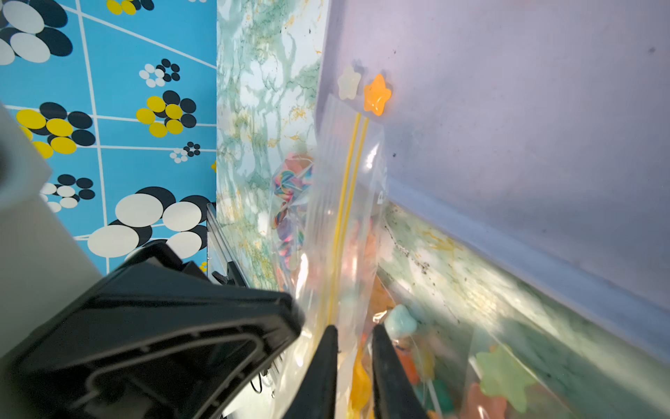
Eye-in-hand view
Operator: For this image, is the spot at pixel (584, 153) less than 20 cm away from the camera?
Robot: yes
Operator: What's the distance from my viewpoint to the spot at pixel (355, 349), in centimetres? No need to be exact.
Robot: 12 cm
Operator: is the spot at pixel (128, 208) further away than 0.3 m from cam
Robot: yes
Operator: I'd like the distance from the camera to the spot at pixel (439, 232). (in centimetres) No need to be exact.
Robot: 13 cm
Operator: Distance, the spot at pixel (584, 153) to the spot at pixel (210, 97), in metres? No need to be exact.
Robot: 0.60 m
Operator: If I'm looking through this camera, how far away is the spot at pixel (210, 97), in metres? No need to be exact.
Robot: 0.50 m
